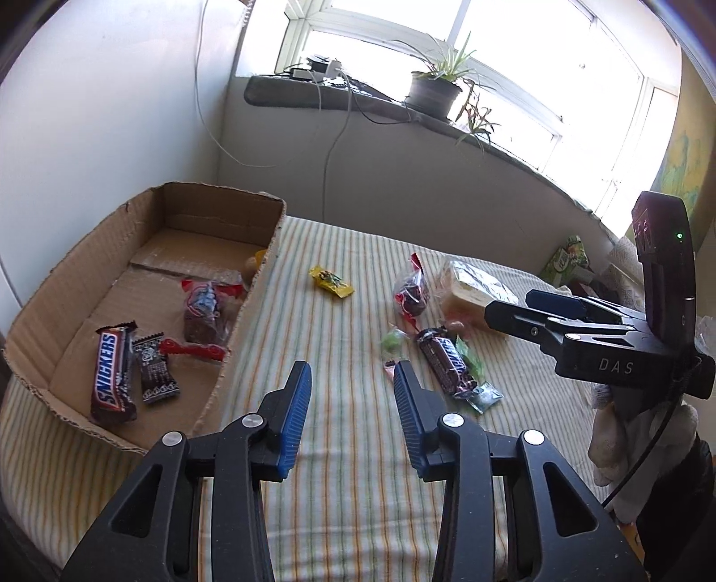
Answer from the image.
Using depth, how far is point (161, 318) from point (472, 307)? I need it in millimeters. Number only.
314

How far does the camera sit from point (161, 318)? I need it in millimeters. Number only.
192

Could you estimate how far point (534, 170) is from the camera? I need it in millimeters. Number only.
653

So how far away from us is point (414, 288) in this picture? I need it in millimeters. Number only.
266

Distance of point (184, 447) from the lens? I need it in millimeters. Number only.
60

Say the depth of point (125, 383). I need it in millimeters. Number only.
128

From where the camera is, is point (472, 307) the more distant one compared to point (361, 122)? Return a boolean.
false

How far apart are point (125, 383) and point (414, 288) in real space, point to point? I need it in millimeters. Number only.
258

